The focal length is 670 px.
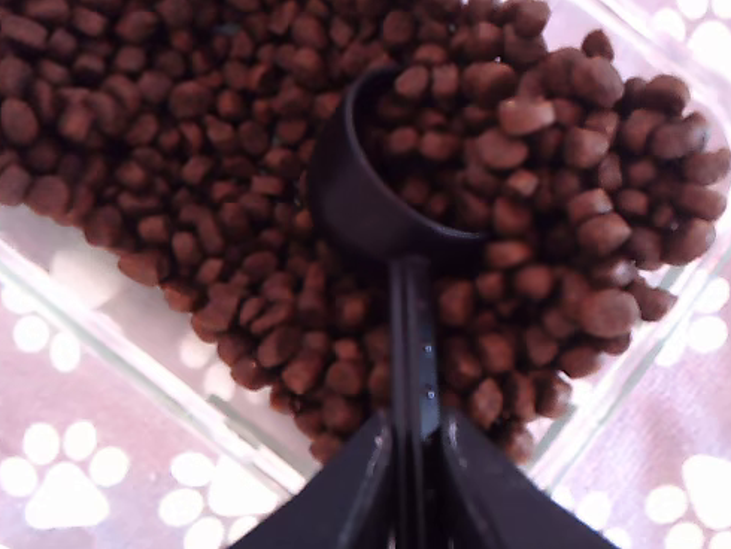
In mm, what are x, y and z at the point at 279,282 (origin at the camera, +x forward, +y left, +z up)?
(161, 20, -2)

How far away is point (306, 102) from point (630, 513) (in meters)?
0.14

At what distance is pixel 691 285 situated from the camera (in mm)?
188

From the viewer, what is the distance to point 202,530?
189 millimetres

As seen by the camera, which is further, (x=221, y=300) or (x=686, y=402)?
(x=686, y=402)

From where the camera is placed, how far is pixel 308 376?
145 mm

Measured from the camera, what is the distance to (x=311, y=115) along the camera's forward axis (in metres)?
0.17

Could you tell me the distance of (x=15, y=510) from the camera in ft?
0.63

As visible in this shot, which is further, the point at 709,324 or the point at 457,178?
the point at 709,324

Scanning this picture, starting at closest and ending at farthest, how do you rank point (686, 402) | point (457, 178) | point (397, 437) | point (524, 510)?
point (524, 510) < point (397, 437) < point (457, 178) < point (686, 402)

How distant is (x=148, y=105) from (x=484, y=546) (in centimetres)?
13.4

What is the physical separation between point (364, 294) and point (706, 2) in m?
0.14

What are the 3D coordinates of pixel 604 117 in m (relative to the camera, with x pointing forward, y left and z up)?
(0.135, -0.048, 0.032)

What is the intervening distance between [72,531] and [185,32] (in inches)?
5.46

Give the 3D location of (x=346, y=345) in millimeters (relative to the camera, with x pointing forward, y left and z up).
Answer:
(150, 4, -16)

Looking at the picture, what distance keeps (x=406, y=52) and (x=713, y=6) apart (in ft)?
0.33

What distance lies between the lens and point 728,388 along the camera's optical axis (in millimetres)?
185

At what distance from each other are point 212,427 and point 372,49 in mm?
110

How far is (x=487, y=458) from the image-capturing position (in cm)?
10.5

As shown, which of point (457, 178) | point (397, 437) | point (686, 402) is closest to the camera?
point (397, 437)

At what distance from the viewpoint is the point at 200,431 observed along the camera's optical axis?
191 millimetres

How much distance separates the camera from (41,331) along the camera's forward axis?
195 mm

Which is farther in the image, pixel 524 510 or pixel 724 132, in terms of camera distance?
pixel 724 132
